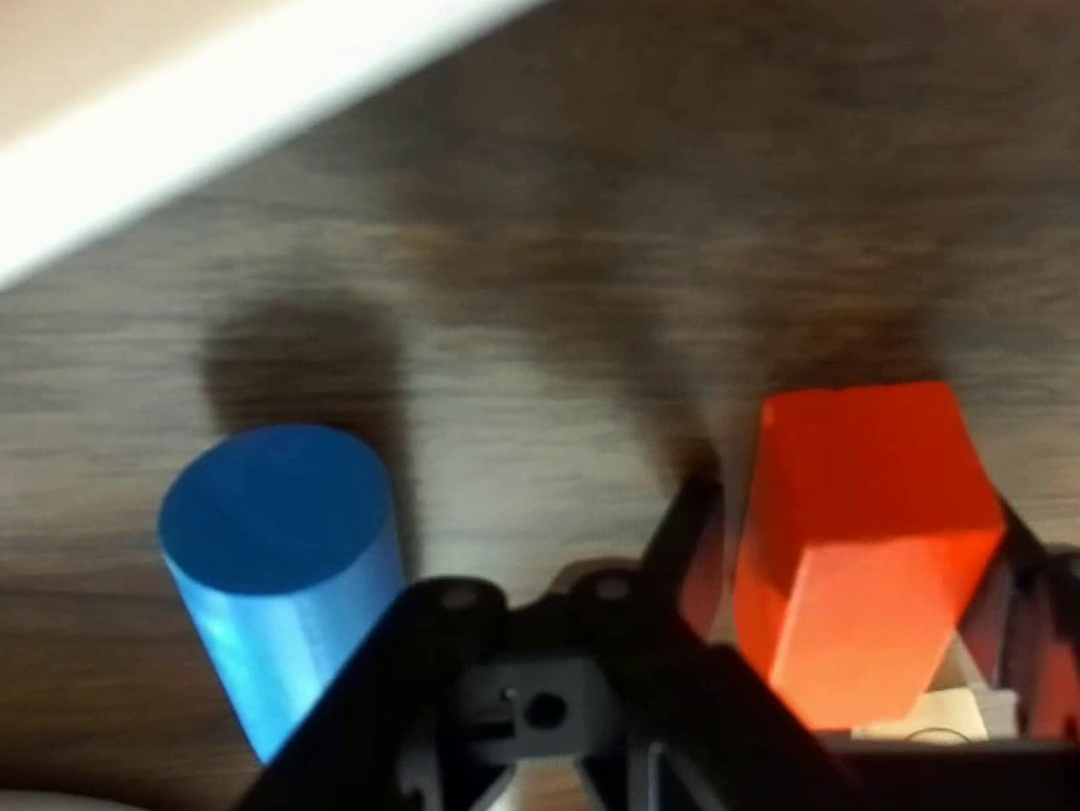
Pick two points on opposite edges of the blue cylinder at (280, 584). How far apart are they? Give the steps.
Real size ≈ 2.8 cm
Edges: (194, 624), (397, 531)
Size in the image = √((397 - 194)² + (624 - 531)²) = 223 px
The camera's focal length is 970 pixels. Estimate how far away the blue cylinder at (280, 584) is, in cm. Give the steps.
Depth = focal length × real size / size in the image = 970 × 2.8 / 223 = 12.2 cm
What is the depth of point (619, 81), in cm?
10.8
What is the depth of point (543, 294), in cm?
12.9
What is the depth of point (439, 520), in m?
0.161
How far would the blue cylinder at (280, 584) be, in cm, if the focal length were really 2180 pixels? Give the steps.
Depth = focal length × real size / size in the image = 2180 × 2.8 / 223 = 27.4 cm
